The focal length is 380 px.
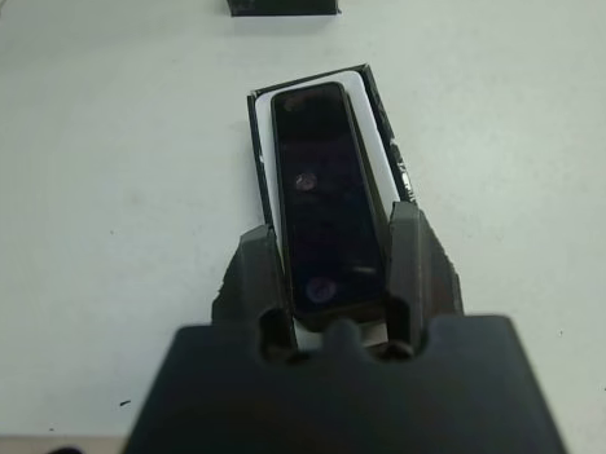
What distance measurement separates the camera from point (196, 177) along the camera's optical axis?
15.7 centimetres

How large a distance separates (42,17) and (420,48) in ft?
0.619

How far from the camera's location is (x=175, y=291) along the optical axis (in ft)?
0.457

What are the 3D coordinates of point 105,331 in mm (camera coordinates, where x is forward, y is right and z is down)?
(138, -66, 35)

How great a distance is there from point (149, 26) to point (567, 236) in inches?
8.07

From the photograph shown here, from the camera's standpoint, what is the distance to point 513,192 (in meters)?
0.133

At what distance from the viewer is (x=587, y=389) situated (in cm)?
10.5

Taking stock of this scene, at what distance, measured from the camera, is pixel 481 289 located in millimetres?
122

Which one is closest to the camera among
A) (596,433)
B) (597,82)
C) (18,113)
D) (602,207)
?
(596,433)

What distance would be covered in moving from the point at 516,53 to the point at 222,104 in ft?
0.423

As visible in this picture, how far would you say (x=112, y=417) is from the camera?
126mm

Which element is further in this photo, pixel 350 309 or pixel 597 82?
pixel 597 82

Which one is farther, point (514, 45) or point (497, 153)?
point (514, 45)

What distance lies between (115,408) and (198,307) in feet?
0.126

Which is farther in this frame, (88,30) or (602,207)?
(88,30)

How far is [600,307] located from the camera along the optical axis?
113 millimetres

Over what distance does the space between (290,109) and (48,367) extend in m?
0.118

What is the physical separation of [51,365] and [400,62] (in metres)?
0.174

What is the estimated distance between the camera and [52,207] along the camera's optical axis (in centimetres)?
16.2

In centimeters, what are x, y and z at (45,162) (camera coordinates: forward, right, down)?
(17.1, -10.4, -2.6)

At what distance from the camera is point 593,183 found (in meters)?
0.130

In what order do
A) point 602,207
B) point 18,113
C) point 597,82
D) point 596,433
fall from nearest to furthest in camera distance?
point 596,433, point 602,207, point 597,82, point 18,113

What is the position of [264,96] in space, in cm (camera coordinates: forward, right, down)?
(14.1, -1.3, -4.7)
